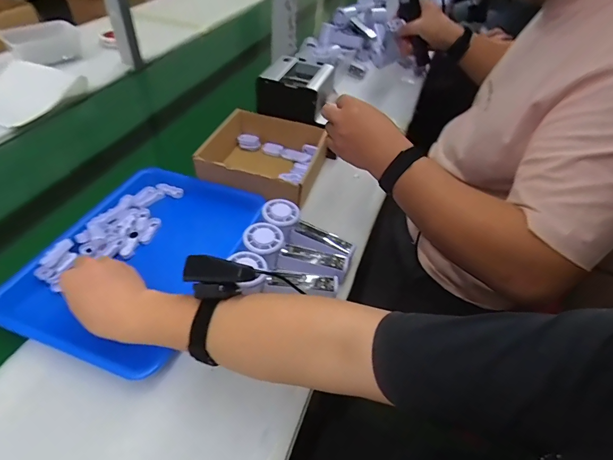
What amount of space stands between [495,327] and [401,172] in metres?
0.261

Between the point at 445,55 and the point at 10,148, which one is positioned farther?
the point at 445,55

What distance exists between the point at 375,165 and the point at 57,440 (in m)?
0.485

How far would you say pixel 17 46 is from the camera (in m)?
0.944

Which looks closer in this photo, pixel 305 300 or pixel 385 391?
pixel 385 391

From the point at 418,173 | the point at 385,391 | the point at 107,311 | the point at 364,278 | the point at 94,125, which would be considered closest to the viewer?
the point at 385,391

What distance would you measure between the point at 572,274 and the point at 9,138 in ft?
3.303

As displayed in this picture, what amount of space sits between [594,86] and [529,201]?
126 millimetres

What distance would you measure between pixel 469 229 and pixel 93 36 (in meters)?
1.184

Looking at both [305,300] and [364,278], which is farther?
[364,278]

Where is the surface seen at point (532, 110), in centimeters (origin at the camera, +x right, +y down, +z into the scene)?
(26.2, -13.8, 42.0)

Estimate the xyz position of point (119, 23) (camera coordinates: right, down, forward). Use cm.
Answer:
(-48.3, -53.2, 93.3)

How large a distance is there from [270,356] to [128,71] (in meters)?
0.985

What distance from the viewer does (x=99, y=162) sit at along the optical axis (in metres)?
1.156

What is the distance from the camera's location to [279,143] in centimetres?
77.5

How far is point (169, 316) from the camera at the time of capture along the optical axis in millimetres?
370

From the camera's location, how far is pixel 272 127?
0.757 meters

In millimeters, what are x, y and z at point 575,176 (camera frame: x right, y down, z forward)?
(282, -56, 379)

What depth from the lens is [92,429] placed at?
37.6 cm

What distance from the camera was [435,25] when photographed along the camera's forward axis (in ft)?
2.836

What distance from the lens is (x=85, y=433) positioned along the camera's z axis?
37.4 cm

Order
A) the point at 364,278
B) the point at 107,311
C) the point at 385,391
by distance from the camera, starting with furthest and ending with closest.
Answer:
the point at 364,278, the point at 107,311, the point at 385,391

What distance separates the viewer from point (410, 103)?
3.845ft
